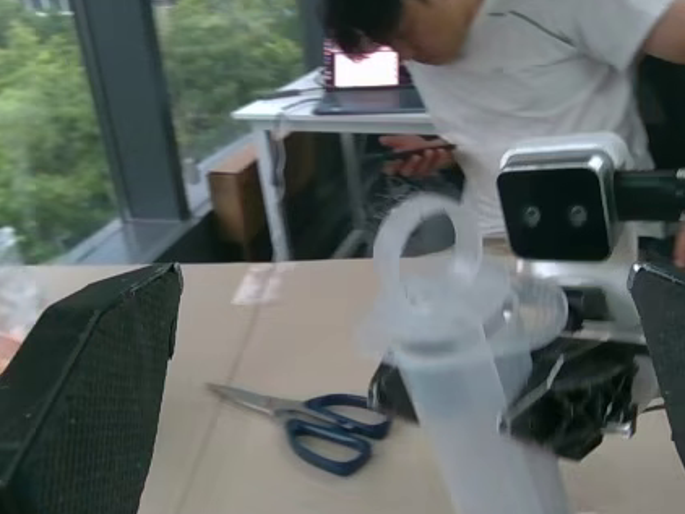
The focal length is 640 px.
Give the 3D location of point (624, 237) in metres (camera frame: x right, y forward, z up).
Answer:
(0.103, 0.233, 0.007)

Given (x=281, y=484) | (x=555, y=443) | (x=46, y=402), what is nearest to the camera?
(x=46, y=402)

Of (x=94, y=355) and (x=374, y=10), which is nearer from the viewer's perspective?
(x=94, y=355)

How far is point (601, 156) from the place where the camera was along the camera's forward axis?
0.219m

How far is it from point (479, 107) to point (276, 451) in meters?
0.740

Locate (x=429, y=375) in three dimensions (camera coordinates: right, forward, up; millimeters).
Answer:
(24, 177, -33)

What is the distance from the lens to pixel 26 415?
62mm

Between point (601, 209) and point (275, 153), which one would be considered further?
point (275, 153)

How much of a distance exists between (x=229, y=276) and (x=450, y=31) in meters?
0.536

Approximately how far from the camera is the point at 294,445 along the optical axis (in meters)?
0.471

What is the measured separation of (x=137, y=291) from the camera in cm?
8.5

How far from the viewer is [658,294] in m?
0.095

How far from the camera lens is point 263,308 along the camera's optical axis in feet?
2.133

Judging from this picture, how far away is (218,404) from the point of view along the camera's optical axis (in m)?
0.525

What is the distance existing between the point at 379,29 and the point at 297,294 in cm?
47.9

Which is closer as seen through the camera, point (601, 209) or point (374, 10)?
point (601, 209)

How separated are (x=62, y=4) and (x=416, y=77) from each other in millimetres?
861

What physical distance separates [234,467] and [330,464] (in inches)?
2.76

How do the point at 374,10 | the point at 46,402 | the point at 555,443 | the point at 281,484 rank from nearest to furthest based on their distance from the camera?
the point at 46,402, the point at 555,443, the point at 281,484, the point at 374,10

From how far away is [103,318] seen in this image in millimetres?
75

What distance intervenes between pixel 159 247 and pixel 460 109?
780mm

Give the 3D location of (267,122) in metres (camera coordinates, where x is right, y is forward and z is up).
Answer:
(-0.187, 1.604, 0.338)

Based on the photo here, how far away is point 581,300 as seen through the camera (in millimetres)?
228
